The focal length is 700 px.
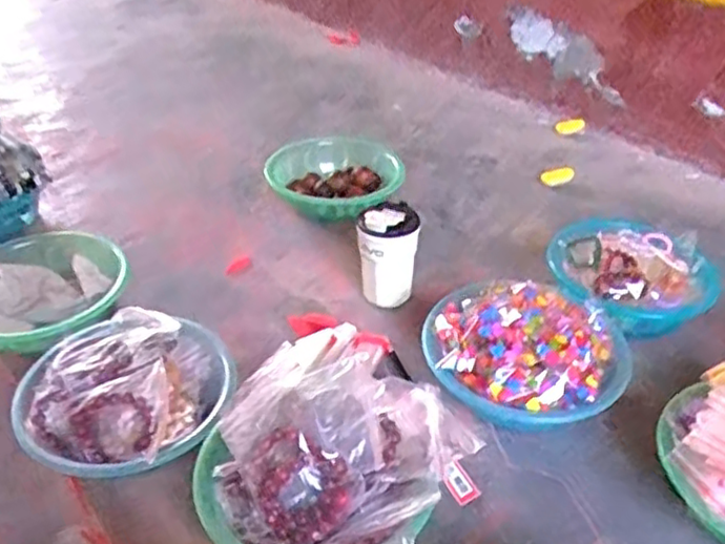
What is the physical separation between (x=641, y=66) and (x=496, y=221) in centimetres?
48.1

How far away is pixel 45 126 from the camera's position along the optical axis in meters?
1.53

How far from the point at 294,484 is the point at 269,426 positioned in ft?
0.21

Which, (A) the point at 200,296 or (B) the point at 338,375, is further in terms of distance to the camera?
(A) the point at 200,296

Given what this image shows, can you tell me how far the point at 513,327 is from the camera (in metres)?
0.82

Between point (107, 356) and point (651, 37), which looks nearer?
point (107, 356)

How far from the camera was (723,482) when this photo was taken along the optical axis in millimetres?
674

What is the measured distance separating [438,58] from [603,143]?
0.59m

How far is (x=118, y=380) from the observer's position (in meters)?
0.77

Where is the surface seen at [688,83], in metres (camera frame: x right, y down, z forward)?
(0.619, -0.358, 1.335)

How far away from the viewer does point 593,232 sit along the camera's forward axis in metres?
1.01

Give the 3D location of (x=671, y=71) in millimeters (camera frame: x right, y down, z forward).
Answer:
(590, -382, 1341)

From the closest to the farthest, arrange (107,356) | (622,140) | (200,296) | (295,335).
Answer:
(107,356) < (295,335) < (200,296) < (622,140)

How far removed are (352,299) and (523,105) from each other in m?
0.80

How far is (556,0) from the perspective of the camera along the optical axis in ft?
4.76

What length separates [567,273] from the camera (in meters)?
1.00

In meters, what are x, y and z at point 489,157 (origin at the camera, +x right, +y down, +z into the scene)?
(0.257, -0.234, 1.429)

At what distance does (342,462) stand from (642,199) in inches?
34.74

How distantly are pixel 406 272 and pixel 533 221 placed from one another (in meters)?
0.32

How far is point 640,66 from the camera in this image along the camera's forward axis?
1.37 meters

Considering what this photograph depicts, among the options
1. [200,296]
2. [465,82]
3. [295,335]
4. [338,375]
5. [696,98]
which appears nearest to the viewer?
[338,375]

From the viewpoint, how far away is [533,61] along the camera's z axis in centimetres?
154.3

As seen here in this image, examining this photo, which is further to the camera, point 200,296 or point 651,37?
point 651,37
